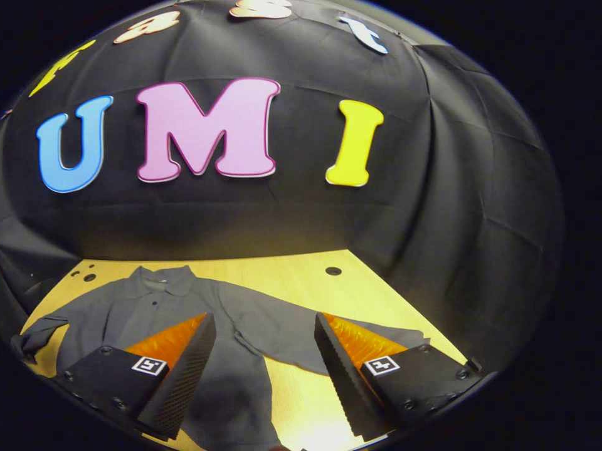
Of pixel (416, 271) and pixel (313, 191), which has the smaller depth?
pixel (313, 191)
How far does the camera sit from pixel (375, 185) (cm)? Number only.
71.0
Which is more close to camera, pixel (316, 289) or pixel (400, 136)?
pixel (316, 289)
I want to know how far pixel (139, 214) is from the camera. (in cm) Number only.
44.1
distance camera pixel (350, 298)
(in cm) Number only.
52.4
